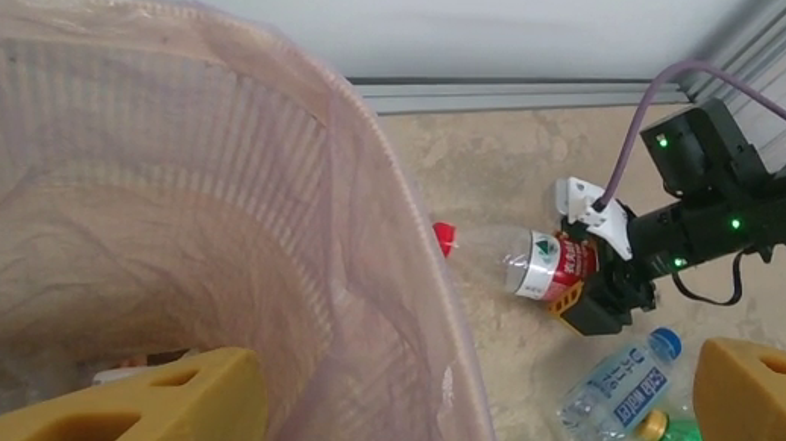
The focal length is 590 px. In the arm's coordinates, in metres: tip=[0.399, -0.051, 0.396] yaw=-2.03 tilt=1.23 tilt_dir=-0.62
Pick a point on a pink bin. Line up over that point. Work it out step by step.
Pink bin: pixel (217, 172)
Spot straight below the gripper: below the picture
Error right in the picture: about -0.057 m
Error up in the picture: about 0.122 m
Picture right, in the arm's axes = (cos(yaw), sin(yaw)) = (cos(-2.03), sin(-2.03)) = (-0.443, -0.896)
Picture up, in the arm's axes = (-sin(yaw), cos(yaw)) = (0.896, -0.443)
Move = error right * picture right + error up * picture up = -0.057 * (-0.443, -0.896) + 0.122 * (0.896, -0.443) = (0.135, -0.003) m
Target = tip + move = (0.399, -0.051) + (0.135, -0.003) = (0.534, -0.054) m
Distance to move = sqrt(0.135^2 + (-0.003)^2) = 0.135 m
Lined up already (within 0.02 m)? 0.135 >= 0.02, so no
